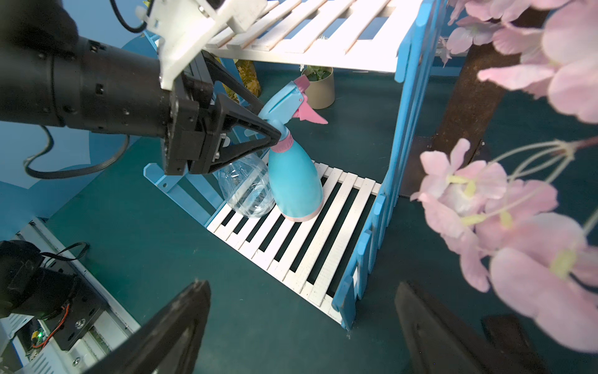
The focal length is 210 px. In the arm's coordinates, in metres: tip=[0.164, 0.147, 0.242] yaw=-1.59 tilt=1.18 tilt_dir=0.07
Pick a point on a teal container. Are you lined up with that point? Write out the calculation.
Teal container: pixel (296, 184)
Where the gripper would land if lowered vertically: (337, 349)
Gap right in the picture ≈ -0.031 m
Gap up in the picture ≈ 0.174 m
Picture right, in the arm's axes = (cos(yaw), sin(yaw)) = (cos(-1.59), sin(-1.59)) = (-0.019, -1.000)
Picture up, in the arm's axes = (-sin(yaw), cos(yaw)) = (1.000, -0.019)
Move = gap right × picture right + gap up × picture up = -0.031 × (-0.019, -1.000) + 0.174 × (1.000, -0.019) = (0.175, 0.028) m
Goal = tip + move = (0.164, 0.147) + (0.175, 0.028) = (0.339, 0.175) m
Distance to move = √(0.175² + 0.028²) = 0.177 m
Lined up (within 0.02 m)? 0.177 ≥ 0.02, so no
